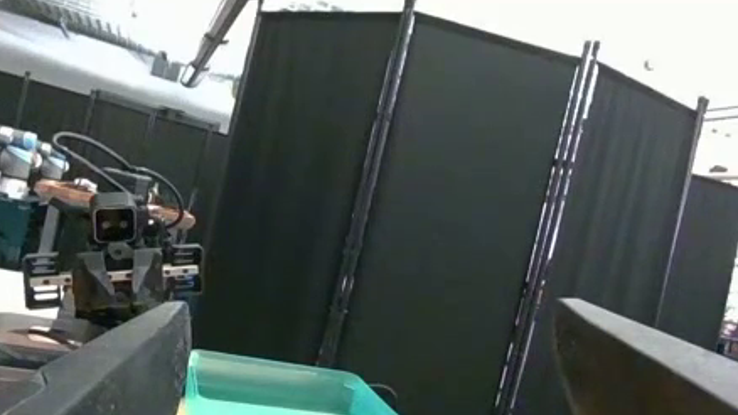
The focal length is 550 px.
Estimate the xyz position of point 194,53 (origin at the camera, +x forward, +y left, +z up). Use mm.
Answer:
(4160, 1354, 1194)

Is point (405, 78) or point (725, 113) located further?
point (725, 113)

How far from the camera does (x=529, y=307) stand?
1.65 metres

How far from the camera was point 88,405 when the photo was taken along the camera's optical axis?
0.210ft

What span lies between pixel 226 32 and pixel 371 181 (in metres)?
2.78

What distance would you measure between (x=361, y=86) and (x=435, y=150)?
28.3cm

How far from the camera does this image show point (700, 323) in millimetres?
1997

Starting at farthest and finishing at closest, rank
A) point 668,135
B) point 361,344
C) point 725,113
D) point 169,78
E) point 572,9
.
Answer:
point 169,78
point 725,113
point 572,9
point 668,135
point 361,344

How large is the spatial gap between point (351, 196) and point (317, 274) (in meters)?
0.25

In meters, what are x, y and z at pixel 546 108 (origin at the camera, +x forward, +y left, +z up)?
(1.662, -0.510, 0.285)

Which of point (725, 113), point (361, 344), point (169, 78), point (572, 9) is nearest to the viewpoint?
point (361, 344)

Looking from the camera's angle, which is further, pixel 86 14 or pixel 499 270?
pixel 86 14

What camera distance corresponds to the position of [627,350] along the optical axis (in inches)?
3.39

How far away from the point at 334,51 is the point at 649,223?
113.9 cm

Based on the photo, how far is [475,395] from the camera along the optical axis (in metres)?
1.64

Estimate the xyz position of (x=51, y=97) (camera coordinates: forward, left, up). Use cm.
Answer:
(388.8, 237.8, 83.1)

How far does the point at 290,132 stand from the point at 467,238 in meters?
0.61

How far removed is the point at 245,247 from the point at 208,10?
295.3 cm

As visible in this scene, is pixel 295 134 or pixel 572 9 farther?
pixel 572 9

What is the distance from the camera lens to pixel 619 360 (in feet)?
0.28

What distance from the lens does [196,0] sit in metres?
4.00

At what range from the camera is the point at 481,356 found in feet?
5.38

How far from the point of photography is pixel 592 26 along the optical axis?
3.45 m
